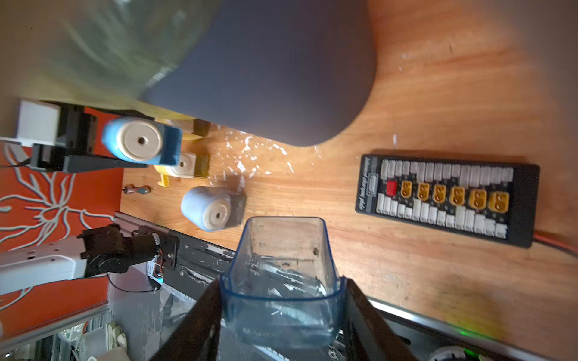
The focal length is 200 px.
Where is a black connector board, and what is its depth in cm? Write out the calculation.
Position in the image: (468, 198)
Edges: (443, 230), (450, 160)
Size in pixels = sqrt((450 - 443)^2 + (230 - 160)^2) = 70 px
Real size ≈ 6.6 cm
Distance from the camera = focal length * real size / size in pixels = 200 * 6.6 / 70 = 18.9 cm
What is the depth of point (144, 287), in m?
0.557
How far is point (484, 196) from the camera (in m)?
0.185
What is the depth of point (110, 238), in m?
0.453
